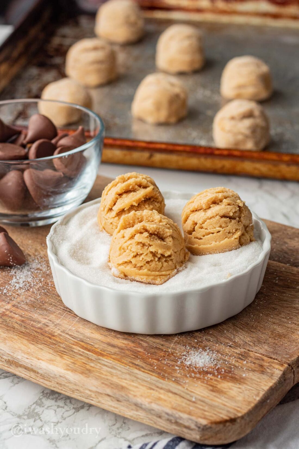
closest to lens, the chocolate kiss at (43, 184) or the raw cookie dough scoop at (146, 248): raw cookie dough scoop
the chocolate kiss at (43, 184) grasp width (centimeters): 2.1
the raw cookie dough scoop at (146, 248) aperture needed (centimeters): 3.7
the white fluted dish at (162, 303) range from camera (centimeters): 39.0
